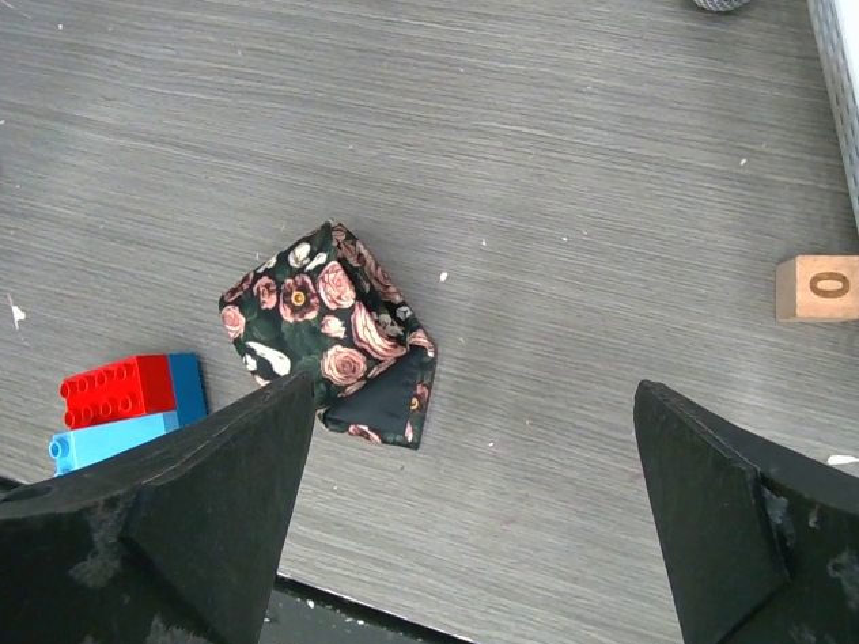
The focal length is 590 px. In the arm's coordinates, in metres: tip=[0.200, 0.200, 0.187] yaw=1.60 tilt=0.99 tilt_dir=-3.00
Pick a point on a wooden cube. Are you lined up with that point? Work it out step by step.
Wooden cube: pixel (816, 279)
Where the gripper would land if lowered straight down: (531, 389)
Error right in the image ≈ 0.139 m
Error up in the image ≈ 0.052 m
Image right, in the arm's axes = (cos(yaw), sin(yaw)) = (cos(1.60), sin(1.60)) = (-0.029, 1.000)
Image up, in the arm's axes = (-sin(yaw), cos(yaw)) = (-1.000, -0.029)
Move = error right × image right + error up × image up = 0.139 × (-0.029, 1.000) + 0.052 × (-1.000, -0.029) = (-0.056, 0.137) m
Target = tip + move = (0.200, 0.200) + (-0.056, 0.137) = (0.144, 0.337) m
Length of the move = √((-0.056)² + 0.137²) = 0.148 m
Lined up (within 0.02 m)? 0.148 ≥ 0.02, so no
